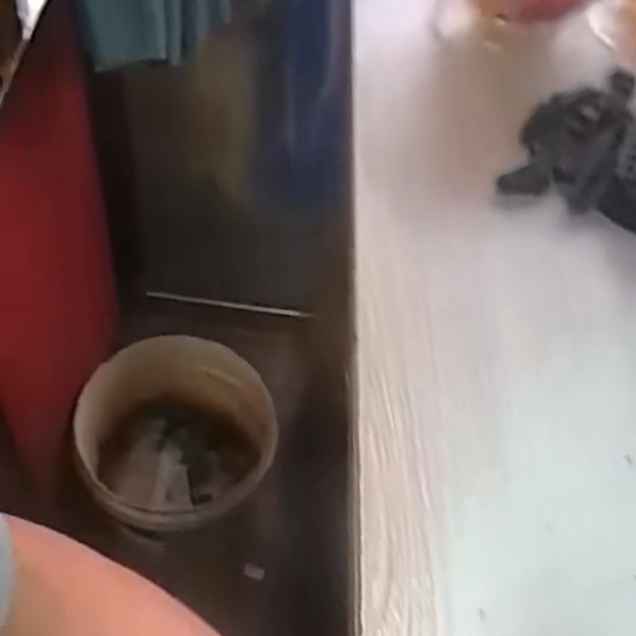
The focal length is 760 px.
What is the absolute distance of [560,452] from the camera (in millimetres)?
425

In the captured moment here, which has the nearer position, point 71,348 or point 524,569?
point 524,569

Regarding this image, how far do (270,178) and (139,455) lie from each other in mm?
504

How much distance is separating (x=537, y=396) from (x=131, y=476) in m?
0.81

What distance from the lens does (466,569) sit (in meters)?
0.38

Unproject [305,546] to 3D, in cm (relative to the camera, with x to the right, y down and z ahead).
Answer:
(-2.2, 34.3, 112.4)

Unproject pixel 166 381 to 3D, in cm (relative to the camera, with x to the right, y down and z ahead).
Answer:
(-21.9, 9.2, 106.9)

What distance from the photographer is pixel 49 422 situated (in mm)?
996

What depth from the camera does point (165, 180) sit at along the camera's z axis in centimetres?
126.4

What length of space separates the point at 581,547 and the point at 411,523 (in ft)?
0.28

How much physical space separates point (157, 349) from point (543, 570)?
0.73 metres

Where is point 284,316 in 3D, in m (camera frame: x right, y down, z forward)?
(-0.062, 0.000, 1.336)

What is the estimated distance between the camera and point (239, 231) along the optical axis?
134.6 cm

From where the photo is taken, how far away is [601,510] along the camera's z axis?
40.6 centimetres

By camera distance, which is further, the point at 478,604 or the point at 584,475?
the point at 584,475

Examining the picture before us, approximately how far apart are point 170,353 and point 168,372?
3.7cm

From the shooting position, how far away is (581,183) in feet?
1.76

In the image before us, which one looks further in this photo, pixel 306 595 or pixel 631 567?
pixel 306 595

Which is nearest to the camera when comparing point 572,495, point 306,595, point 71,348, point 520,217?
point 572,495

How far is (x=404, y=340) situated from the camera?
0.47 m

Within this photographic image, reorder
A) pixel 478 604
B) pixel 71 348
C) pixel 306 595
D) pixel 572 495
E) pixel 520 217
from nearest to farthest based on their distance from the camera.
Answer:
pixel 478 604 < pixel 572 495 < pixel 520 217 < pixel 71 348 < pixel 306 595

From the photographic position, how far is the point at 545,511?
0.40 metres

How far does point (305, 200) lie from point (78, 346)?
0.48 metres
